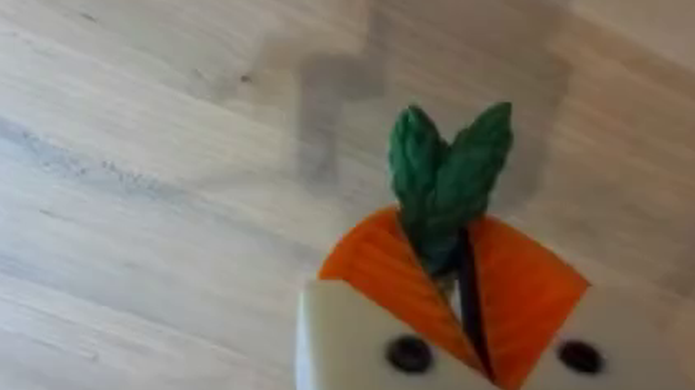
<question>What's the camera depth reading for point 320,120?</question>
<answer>271 millimetres.</answer>
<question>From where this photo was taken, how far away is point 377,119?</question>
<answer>271 millimetres.</answer>
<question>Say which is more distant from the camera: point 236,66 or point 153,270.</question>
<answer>Point 153,270.</answer>
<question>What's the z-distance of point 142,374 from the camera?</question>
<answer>343 millimetres.</answer>
